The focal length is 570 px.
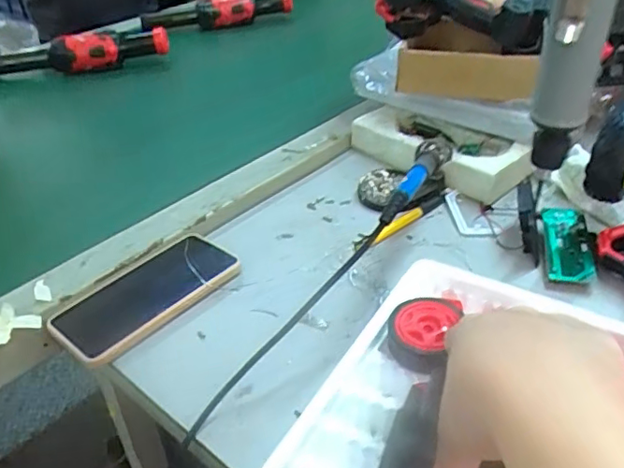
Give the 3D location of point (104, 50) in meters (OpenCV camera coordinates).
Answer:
(-0.333, -0.295, 0.912)

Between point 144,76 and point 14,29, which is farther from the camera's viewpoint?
point 14,29

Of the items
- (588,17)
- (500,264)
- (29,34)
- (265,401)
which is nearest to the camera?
(588,17)

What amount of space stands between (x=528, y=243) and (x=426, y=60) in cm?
23.2

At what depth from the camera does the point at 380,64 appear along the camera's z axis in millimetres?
732

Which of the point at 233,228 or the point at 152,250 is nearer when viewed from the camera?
the point at 152,250

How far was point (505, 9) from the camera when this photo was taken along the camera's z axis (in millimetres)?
578

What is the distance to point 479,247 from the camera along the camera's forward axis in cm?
55.8

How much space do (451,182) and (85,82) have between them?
25.90 inches

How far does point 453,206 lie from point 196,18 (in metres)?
0.693

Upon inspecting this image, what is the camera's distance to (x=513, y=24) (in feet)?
1.914

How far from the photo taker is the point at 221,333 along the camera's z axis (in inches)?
19.11

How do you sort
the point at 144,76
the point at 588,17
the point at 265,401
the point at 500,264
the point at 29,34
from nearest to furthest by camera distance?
the point at 588,17, the point at 265,401, the point at 500,264, the point at 144,76, the point at 29,34

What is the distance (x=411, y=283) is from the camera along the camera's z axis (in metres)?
0.461

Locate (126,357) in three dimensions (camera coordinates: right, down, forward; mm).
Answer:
(-150, 100, 461)

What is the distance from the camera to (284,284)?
0.515 metres

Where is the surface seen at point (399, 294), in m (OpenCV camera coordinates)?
(0.070, 0.048, 0.456)

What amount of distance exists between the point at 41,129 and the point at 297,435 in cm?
86.6

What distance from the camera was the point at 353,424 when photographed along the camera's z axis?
371mm

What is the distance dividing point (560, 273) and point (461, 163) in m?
0.166

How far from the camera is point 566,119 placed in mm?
350

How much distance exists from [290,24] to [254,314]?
2.516 feet
